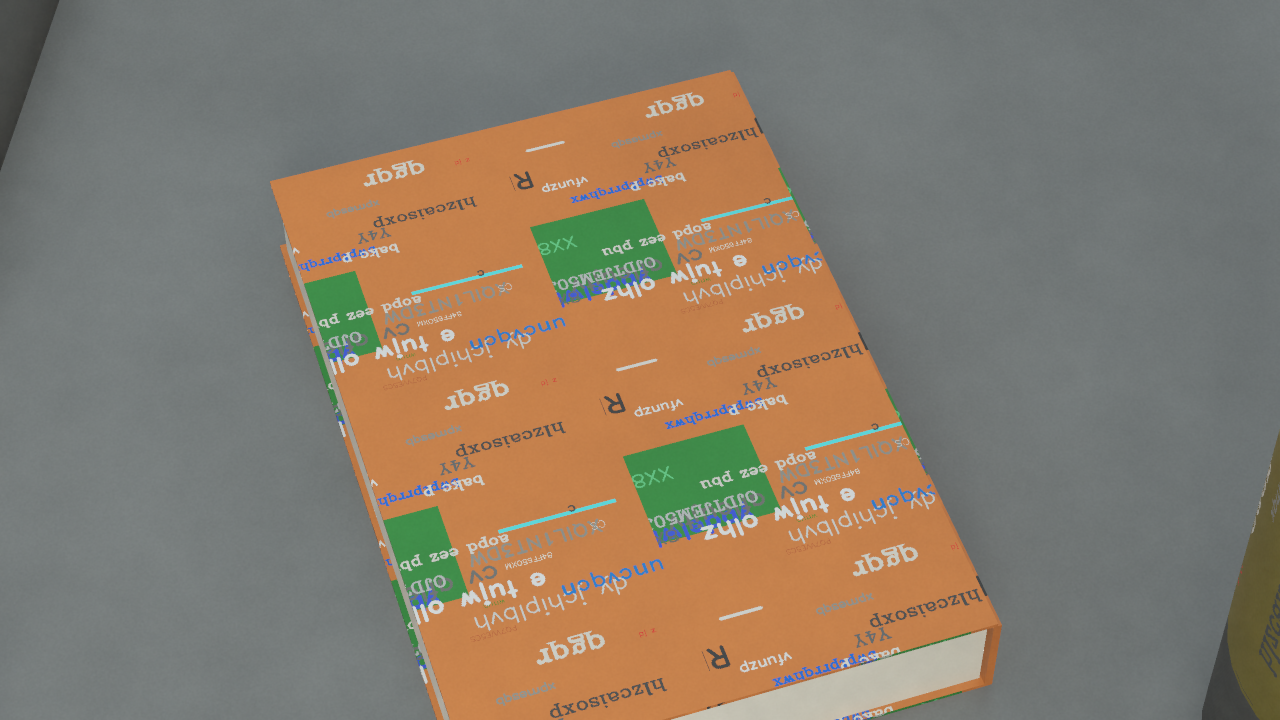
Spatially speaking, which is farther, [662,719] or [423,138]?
[423,138]

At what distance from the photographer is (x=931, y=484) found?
684 mm

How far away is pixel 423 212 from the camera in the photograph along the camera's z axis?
2.418 ft

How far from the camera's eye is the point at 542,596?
664 mm

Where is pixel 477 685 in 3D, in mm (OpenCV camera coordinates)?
(-36, 73, 649)

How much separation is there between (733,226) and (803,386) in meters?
0.054

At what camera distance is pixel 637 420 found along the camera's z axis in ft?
2.281

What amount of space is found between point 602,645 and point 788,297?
112 millimetres

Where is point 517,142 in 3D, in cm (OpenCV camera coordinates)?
(-3.2, -5.7, 75.2)

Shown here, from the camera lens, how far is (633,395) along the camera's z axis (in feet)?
2.297

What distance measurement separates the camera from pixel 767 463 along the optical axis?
27.05 inches

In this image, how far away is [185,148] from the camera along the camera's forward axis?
2.581 ft

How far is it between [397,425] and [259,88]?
14.7cm

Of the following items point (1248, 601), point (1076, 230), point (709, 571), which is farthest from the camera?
point (1076, 230)

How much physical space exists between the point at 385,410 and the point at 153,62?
6.42 inches

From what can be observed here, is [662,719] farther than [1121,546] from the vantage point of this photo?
No

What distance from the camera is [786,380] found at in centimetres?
70.3

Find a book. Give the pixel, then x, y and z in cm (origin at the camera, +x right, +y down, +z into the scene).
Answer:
(627,426), at (-0.3, 1.6, 69.4)
